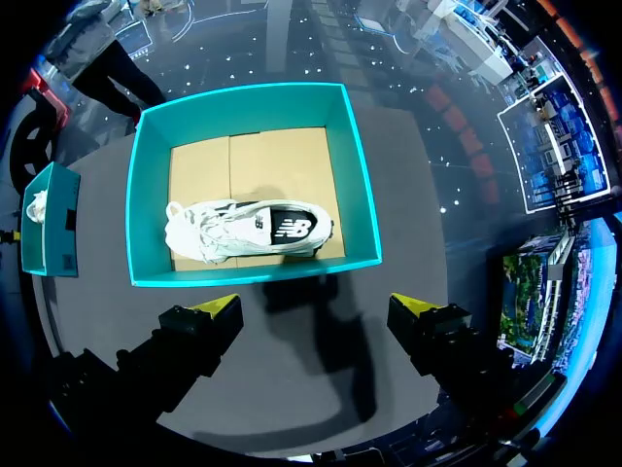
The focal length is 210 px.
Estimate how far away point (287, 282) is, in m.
0.38
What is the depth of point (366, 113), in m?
0.47
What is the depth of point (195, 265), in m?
0.35
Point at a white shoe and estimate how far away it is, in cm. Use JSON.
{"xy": [247, 228], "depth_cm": 28.2}
